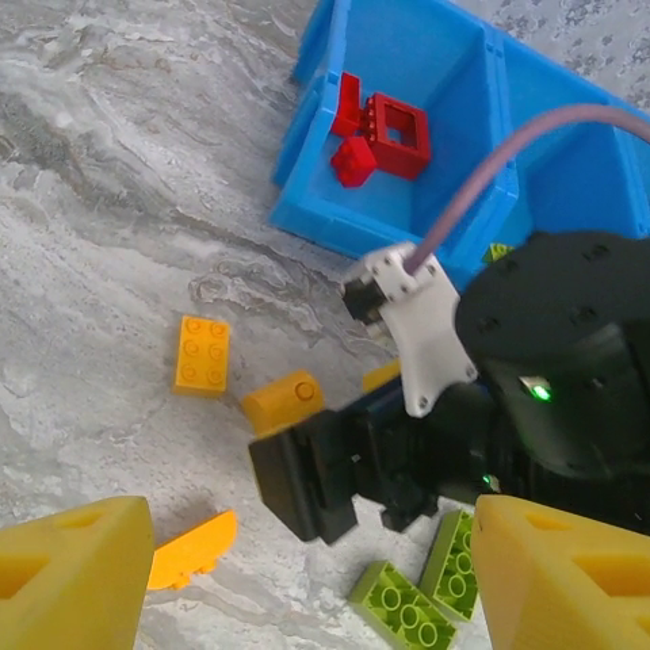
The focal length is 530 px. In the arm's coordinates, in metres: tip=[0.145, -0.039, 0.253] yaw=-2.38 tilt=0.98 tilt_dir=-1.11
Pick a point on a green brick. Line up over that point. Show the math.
Green brick: at (450, 585)
Where the gripper would land: (130, 572)
Gap right in the picture ≈ 0.197 m
Gap up in the picture ≈ -0.004 m
Picture right, in the arm's axes = (cos(yaw), sin(yaw)) = (cos(-2.38), sin(-2.38)) = (-0.724, -0.690)
Picture up, in the arm's axes = (-sin(yaw), cos(yaw)) = (0.690, -0.724)
Move = gap right × picture right + gap up × picture up = 0.197 × (-0.724, -0.690) + (-0.004) × (0.690, -0.724) = (-0.145, -0.133) m
New position = tip + move = (0.145, -0.039) + (-0.145, -0.133) = (0.000, -0.172) m
Distance to move = √((-0.145)² + (-0.133)²) = 0.197 m
Lined up already (within 0.02 m)? 0.197 ≥ 0.02, so no
